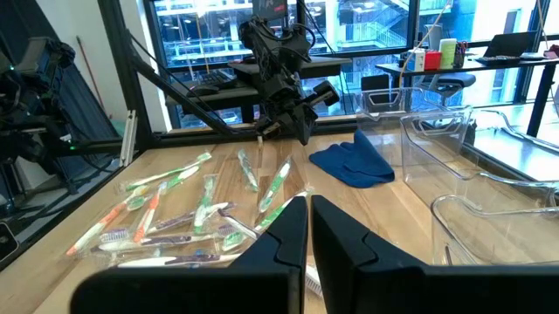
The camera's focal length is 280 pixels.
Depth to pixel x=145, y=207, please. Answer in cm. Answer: I'd estimate 46 cm.
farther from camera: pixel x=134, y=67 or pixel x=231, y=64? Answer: Farther: pixel x=231, y=64
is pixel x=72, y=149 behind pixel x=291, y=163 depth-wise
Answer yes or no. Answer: yes
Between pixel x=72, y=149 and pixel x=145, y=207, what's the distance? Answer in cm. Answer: Straight line: 45 cm.
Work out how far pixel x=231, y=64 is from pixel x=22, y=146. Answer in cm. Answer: Looks like 97 cm.
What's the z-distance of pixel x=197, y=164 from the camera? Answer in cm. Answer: Depth: 61 cm.
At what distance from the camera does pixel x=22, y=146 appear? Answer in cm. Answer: 63 cm, roughly.
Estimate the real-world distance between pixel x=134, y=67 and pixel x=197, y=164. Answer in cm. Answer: Roughly 29 cm.
